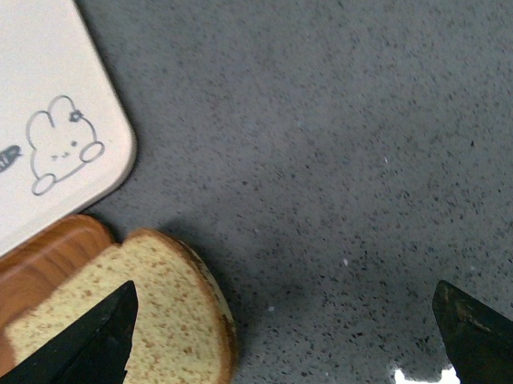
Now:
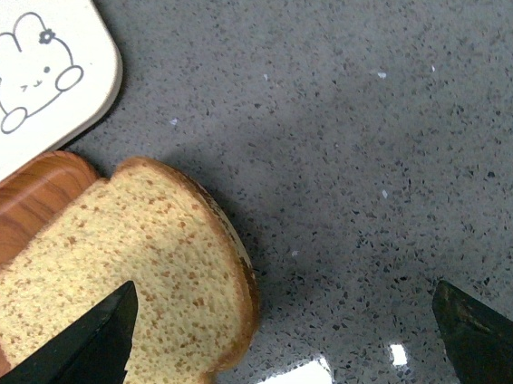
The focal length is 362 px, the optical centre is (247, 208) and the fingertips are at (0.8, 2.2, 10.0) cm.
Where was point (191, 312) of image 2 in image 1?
[181, 358]
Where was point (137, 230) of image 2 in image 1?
[141, 288]
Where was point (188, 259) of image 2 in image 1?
[181, 314]
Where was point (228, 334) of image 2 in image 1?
[210, 378]
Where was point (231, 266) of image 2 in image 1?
[215, 322]
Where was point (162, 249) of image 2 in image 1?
[161, 305]
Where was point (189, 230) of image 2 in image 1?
[183, 290]
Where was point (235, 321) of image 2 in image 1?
[216, 367]
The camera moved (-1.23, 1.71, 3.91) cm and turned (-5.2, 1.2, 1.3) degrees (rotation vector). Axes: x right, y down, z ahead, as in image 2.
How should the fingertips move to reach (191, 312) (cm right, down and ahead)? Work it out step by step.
Match in image 1: (181, 358)
Lens distortion: small, but the shift is too small to rely on once the turn is undone
Depth ≈ 14.8 cm
Right of the camera = (x − centre x) × depth ÷ focal length = (191 − 247) × 14.8 ÷ 362 = -2.3 cm
Down from the camera = (y − centre y) × depth ÷ focal length = (312 − 208) × 14.8 ÷ 362 = 4.3 cm
From the fingertips = (right, down, depth) − fingertips = (-2.3, 4.3, 14.8) − (0.8, 2.2, 10.0) = (-3.1, 2.1, 4.8) cm
Between the fingers? no
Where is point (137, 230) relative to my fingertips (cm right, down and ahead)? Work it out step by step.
Match in image 1: (141, 288)
Lens distortion: small
With the camera's turn undone = (141, 288) rotated by (5.2, -1.2, -1.3) degrees = (136, 257)
Parallax in y = 257 − 230 = 27 px
Pixels from centre = 257 − 208 = 49 px
Depth = (focal length × move down − pixels from centre × move ahead) ÷ parallax = (362 × 1.71 − 49 × 3.91) ÷ 27 = (619.02 − 191.59) ÷ 27 = 427.43 ÷ 27 = 15.8 cm
Right of the camera = (x − centre x) × depth ÷ focal length = (137 − 247) × 15.8 ÷ 362 = -4.8 cm
Down from the camera = (y − centre y) × depth ÷ focal length = (230 − 208) × 15.8 ÷ 362 = 1.0 cm
From the fingertips = (right, down, depth) − fingertips = (-4.8, 1.0, 15.8) − (0.8, 2.2, 10.0) = (-5.6, -1.2, 5.8) cm
Between the fingers? no
